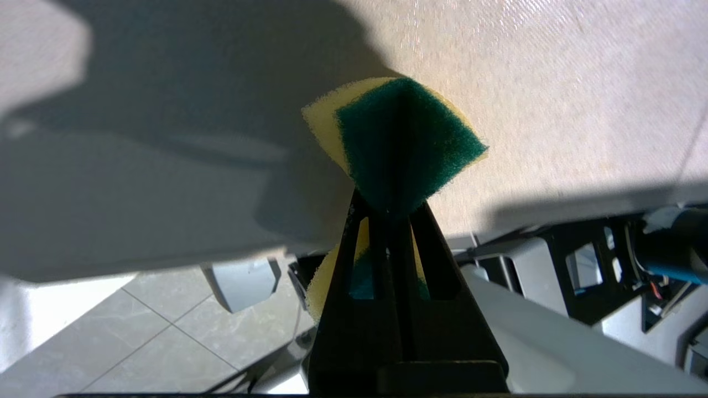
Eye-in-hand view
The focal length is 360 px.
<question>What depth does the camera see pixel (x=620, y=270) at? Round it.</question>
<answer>49cm</answer>
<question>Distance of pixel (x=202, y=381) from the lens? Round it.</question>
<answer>134cm</answer>
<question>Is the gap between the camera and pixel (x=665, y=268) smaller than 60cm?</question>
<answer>Yes</answer>
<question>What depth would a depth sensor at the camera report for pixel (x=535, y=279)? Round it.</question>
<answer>42cm</answer>
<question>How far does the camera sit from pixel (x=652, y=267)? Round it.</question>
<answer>45cm</answer>
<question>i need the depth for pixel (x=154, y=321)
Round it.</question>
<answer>123cm</answer>
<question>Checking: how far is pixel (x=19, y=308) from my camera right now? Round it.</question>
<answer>26cm</answer>
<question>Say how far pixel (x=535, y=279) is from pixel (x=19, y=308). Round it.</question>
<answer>48cm</answer>
